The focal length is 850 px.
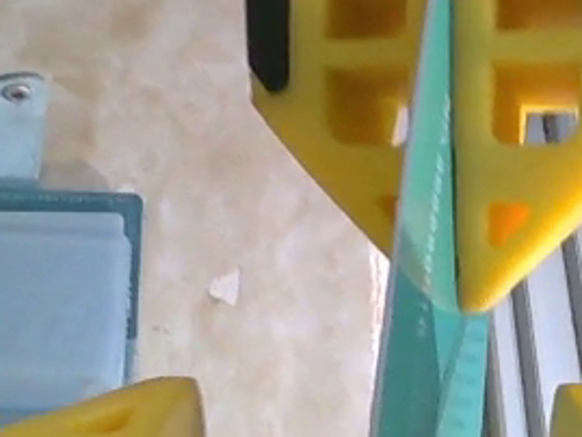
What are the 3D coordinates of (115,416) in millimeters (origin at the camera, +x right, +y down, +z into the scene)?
(-17, 19, 86)

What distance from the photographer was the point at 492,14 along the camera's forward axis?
0.306 feet

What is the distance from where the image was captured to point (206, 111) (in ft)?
1.246

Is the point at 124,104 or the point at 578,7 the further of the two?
the point at 124,104

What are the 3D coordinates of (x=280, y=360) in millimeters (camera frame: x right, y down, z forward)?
(-3, 55, 346)

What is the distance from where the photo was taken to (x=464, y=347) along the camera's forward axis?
10.1 cm

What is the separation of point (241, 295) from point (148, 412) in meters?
0.267

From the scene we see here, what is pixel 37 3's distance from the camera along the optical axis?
38.3cm

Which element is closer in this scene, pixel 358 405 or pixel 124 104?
pixel 358 405

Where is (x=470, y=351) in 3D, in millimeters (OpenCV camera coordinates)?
(21, 16, 102)

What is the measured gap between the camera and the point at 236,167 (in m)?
0.373

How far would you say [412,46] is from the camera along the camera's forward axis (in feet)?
0.328

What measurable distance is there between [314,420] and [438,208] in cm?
25.8

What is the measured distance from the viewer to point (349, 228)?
373 millimetres

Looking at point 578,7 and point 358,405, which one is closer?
point 578,7

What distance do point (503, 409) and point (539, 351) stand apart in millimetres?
33

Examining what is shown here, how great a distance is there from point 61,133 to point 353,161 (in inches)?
10.94

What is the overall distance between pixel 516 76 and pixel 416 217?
0.072ft

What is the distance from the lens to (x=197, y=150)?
0.372m

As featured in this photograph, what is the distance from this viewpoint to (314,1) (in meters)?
0.101

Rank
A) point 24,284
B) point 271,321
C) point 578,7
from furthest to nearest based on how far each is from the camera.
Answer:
point 271,321 > point 24,284 > point 578,7

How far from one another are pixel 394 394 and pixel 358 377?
26.6 cm

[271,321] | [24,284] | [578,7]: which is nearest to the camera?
[578,7]
